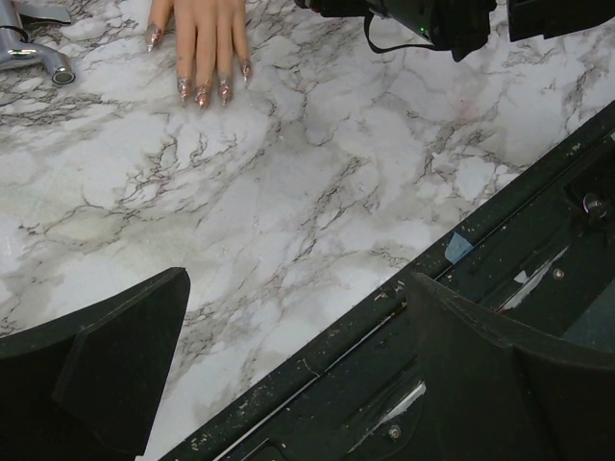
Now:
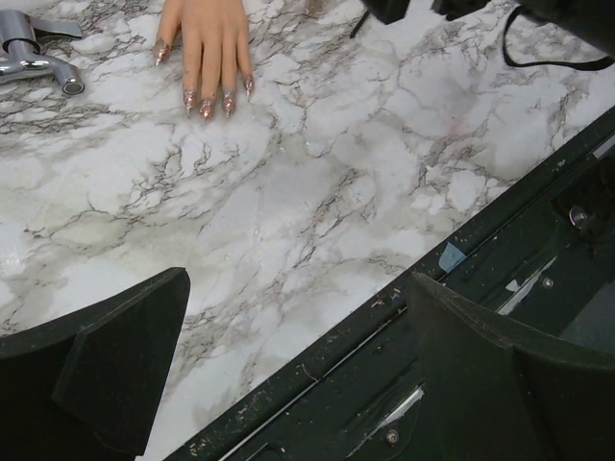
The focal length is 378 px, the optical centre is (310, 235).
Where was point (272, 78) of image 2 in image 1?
[270, 62]
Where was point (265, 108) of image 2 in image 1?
[264, 94]
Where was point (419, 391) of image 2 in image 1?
[422, 386]
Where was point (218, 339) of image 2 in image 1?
[217, 335]
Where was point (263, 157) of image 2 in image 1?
[262, 146]
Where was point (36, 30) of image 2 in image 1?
[22, 16]
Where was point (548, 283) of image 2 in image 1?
[558, 274]
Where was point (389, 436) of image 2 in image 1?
[391, 431]
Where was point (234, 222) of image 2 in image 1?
[233, 215]
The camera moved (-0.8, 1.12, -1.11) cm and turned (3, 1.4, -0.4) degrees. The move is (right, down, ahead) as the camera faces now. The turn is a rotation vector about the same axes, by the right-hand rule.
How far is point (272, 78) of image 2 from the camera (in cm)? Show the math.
Match in image 1: (270, 62)
Lens distortion: small
Without the rotation = (270, 62) rotated by (-3, -1.4, 0.4) degrees = (263, 85)
Disparity in x = 263 - 272 = -9 px, too small to triangulate
Estimated depth ≈ 40.9 cm
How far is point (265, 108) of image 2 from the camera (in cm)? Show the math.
Match in image 1: (264, 94)
Lens distortion: small
Without the rotation = (264, 94) rotated by (-3, -1.4, 0.4) degrees = (256, 115)
Disparity in x = 256 - 265 = -9 px, too small to triangulate
Estimated depth ≈ 39.7 cm
